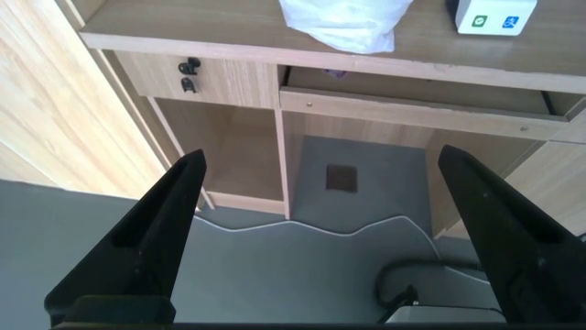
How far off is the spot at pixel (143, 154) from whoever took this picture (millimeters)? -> 809 mm
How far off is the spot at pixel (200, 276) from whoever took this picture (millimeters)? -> 1008 mm
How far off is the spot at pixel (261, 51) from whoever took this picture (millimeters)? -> 482 mm
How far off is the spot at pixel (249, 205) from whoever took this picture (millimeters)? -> 1090 mm
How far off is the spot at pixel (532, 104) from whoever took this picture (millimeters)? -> 558 mm
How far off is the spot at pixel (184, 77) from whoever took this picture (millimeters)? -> 547 mm
